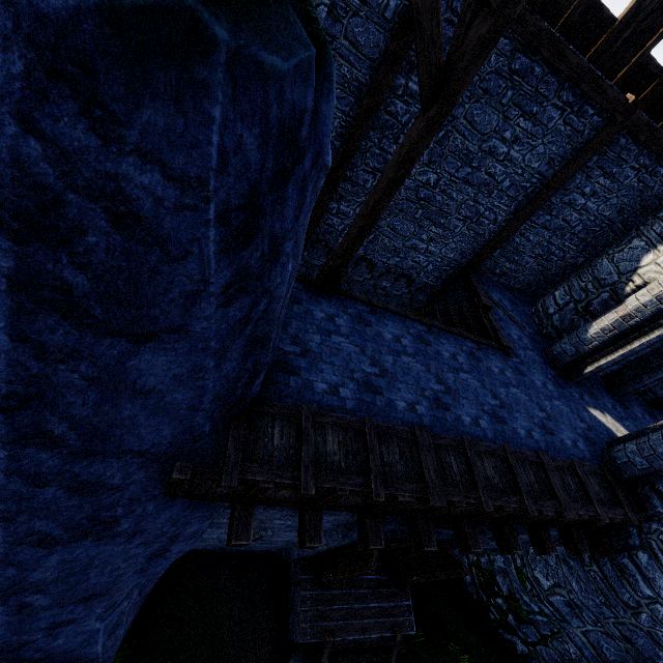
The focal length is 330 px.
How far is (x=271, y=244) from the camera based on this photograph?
316cm

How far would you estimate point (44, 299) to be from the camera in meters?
2.21

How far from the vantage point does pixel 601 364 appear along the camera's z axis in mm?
8508

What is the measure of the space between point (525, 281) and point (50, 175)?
1231 cm

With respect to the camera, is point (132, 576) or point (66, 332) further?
point (132, 576)

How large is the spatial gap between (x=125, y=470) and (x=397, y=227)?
8.39m

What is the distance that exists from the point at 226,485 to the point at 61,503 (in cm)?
151

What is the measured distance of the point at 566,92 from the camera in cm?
703

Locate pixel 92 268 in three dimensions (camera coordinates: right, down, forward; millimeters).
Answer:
(-1611, -423, 2236)

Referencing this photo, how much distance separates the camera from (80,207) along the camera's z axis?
79.2 inches

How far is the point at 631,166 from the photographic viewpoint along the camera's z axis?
8273 mm

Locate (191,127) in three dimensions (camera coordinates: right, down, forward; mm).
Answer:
(-877, -1273, 2072)

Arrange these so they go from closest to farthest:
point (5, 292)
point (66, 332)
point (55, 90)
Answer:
point (55, 90), point (5, 292), point (66, 332)

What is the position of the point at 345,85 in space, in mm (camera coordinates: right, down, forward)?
(286, -5039, 6789)

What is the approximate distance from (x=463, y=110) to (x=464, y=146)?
0.78m

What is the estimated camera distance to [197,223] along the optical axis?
7.89 feet

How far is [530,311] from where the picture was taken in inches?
428

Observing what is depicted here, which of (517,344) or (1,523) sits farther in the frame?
(517,344)

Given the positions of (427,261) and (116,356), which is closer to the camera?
(116,356)

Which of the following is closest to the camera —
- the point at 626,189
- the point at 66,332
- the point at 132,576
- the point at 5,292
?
the point at 5,292

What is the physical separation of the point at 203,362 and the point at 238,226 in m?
1.32

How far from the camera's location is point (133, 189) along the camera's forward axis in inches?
82.0

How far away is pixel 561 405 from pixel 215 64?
31.0 feet
